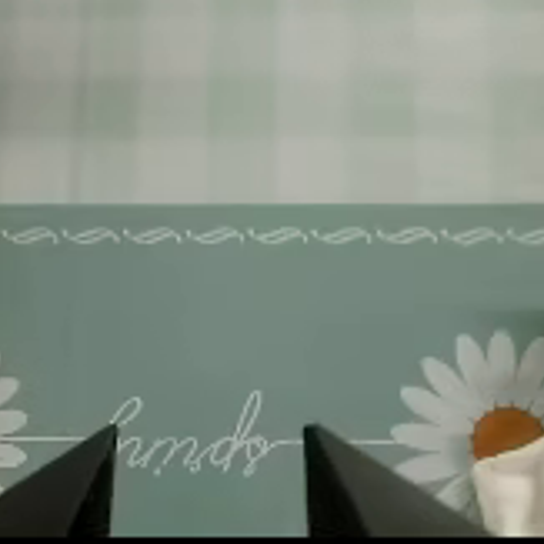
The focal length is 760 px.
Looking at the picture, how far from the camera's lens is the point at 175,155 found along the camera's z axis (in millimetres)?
451

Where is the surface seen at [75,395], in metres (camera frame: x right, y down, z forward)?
(-0.110, 0.069, 0.420)

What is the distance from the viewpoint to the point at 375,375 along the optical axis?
424 millimetres

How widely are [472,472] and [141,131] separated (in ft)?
0.876

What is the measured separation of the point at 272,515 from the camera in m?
0.409

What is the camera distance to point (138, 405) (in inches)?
16.51

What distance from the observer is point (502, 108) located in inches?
18.03

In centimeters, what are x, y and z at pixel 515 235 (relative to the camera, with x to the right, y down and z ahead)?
(13.5, -2.0, 44.2)

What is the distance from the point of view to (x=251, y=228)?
0.442 m

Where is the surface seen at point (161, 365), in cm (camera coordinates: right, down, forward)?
(-6.2, 5.3, 42.4)

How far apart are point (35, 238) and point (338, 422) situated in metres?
0.203

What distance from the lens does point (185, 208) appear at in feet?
1.458

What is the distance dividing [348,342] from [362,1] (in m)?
0.207

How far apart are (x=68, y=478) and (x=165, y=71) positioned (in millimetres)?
351

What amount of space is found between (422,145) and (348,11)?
9.4 cm

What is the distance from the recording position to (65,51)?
46.4 cm

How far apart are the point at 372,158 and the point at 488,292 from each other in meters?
0.100

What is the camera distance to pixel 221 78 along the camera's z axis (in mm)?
461
